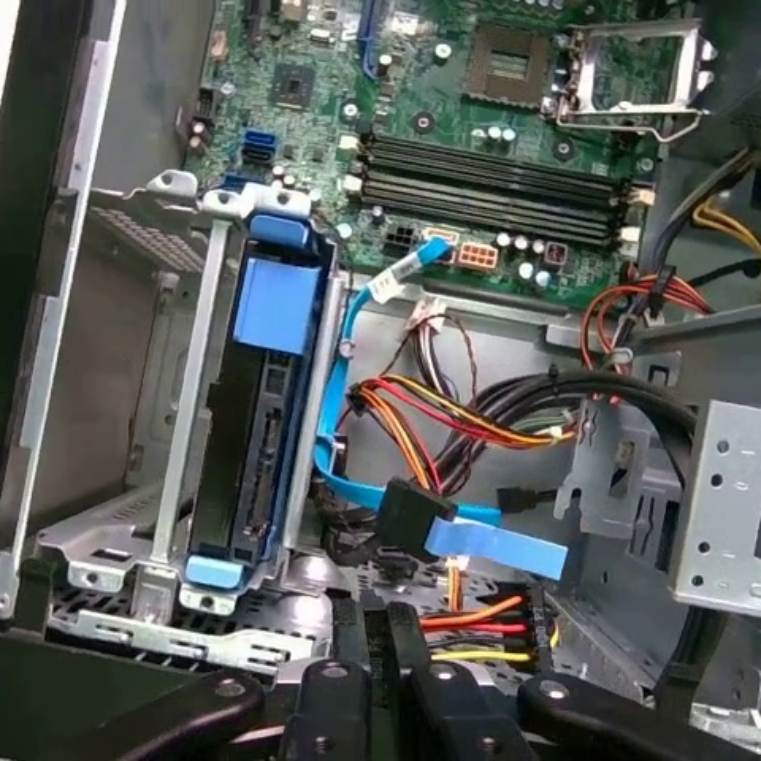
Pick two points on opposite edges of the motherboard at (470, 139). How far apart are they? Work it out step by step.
Actual span ≈ 24.5 cm
Endpoints: (192, 111), (657, 158)
Span in pixels = sqrt((657 - 192)^2 + (158 - 111)^2) = 467 px
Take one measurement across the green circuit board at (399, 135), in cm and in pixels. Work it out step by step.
Actual span ≈ 21.1 cm
Endpoints: (211, 135), (611, 135)
Span in pixels = 611 - 211 = 400 px
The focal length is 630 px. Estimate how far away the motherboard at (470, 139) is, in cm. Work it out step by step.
Depth = focal length * actual span / span in pixels = 630 * 24.5 / 467 = 33.1 cm
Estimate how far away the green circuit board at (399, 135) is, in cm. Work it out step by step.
Depth = focal length * actual span / span in pixels = 630 * 21.1 / 400 = 33.2 cm
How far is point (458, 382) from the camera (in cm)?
33.9
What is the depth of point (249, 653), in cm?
17.9
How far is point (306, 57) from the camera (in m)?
0.33
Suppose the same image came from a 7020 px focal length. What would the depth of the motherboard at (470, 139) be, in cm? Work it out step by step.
Depth = focal length * actual span / span in pixels = 7020 * 24.5 / 467 = 368.3 cm
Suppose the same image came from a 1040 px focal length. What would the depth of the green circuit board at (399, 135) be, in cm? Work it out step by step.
Depth = focal length * actual span / span in pixels = 1040 * 21.1 / 400 = 54.9 cm
